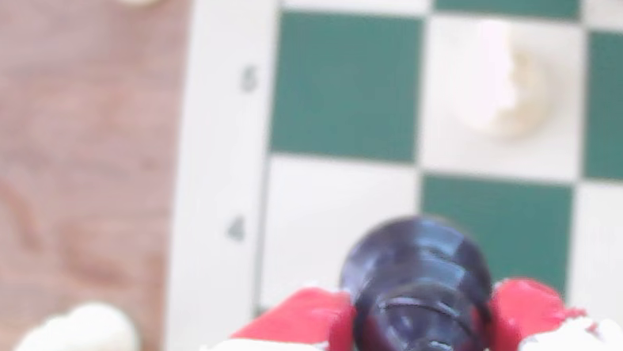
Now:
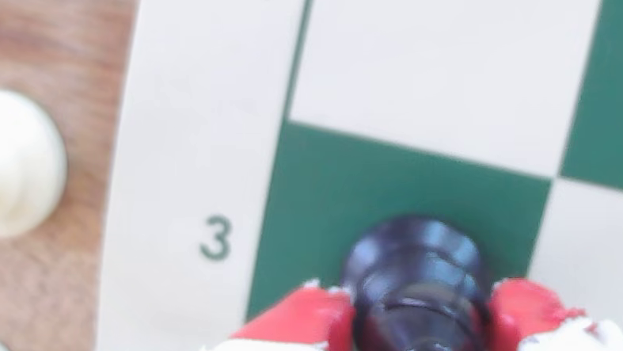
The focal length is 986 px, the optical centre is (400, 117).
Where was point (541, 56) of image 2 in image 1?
hidden
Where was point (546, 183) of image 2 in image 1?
hidden
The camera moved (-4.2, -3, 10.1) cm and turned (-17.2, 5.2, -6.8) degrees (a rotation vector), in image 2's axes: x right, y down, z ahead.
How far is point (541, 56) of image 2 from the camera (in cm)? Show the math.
Match in image 1: hidden, so can't triangulate
Depth by eye: about 12.7 cm
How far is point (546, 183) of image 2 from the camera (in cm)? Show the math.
Match in image 1: hidden, so can't triangulate
Depth by eye: about 13.0 cm
